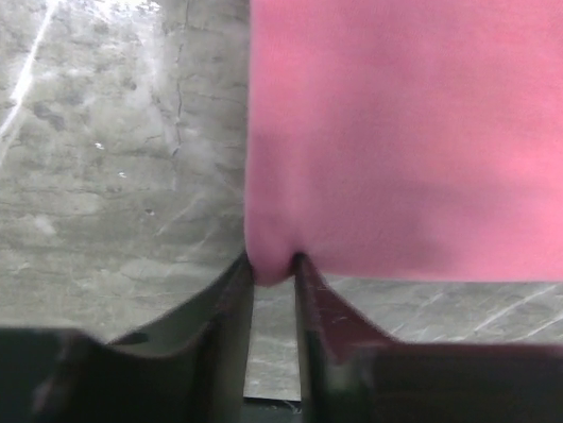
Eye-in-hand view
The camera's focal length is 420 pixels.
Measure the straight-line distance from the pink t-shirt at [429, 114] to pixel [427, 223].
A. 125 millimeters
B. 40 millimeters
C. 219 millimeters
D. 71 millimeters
B.
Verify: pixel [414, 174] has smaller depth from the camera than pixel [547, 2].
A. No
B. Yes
A.
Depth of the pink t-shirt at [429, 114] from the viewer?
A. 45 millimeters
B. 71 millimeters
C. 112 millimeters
C.
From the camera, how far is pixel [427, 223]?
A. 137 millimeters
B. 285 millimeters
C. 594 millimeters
A.
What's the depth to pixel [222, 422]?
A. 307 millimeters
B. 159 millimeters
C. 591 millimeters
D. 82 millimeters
D.
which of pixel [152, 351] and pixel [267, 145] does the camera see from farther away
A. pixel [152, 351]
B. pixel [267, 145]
B.
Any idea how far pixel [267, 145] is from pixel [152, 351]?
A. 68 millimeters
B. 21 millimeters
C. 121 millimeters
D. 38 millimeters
A.
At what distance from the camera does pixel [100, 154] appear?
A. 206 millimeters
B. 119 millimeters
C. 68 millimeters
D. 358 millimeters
B.
